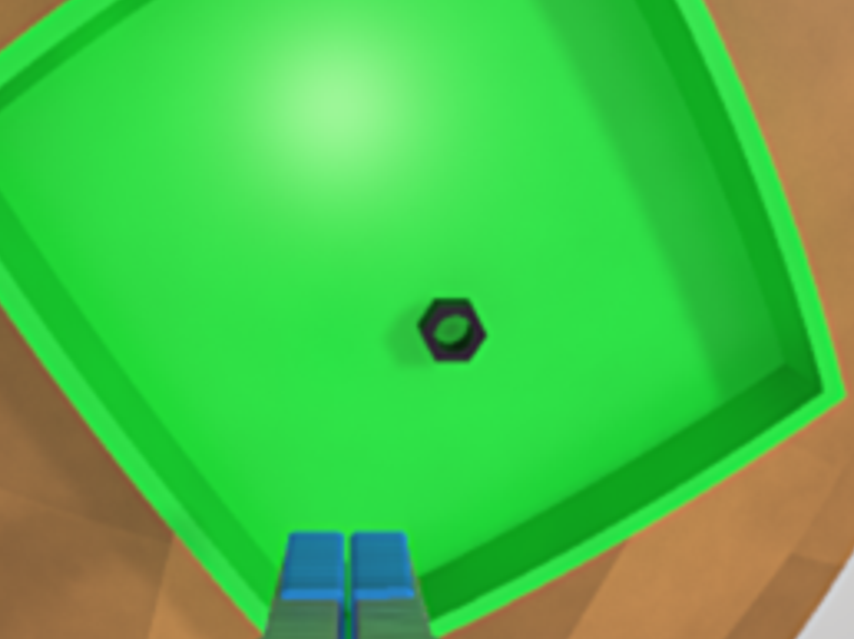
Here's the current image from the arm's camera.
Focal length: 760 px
* **TCP aim correction toward the nut:** 0.026 metres to the right and 0.024 metres up
* **the tray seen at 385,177 alignment move from the gripper's centerline:** 0.008 metres to the right and 0.060 metres up
* **pixel 422,468 horizontal offset from tool tip:** 0.018 metres to the right
* **the tray ahead of fingertips along the gripper's axis:** 0.053 metres
